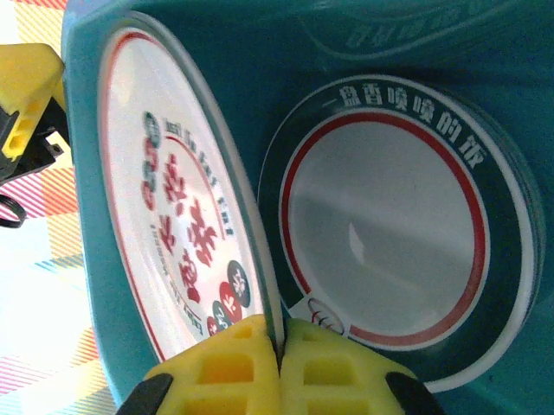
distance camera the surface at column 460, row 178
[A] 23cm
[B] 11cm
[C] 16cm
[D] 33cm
C
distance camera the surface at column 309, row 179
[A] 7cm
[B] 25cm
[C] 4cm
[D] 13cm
B
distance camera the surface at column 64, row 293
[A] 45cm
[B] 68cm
B
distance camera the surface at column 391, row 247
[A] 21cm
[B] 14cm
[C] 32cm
A
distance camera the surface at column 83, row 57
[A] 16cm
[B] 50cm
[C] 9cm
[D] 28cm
A
